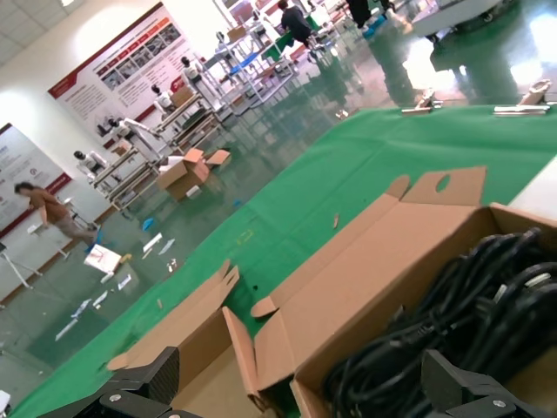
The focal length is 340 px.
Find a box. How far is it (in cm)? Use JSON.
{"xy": [332, 306], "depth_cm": 36.9}
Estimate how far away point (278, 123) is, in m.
4.791
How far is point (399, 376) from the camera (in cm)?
24.8
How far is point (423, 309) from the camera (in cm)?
29.5
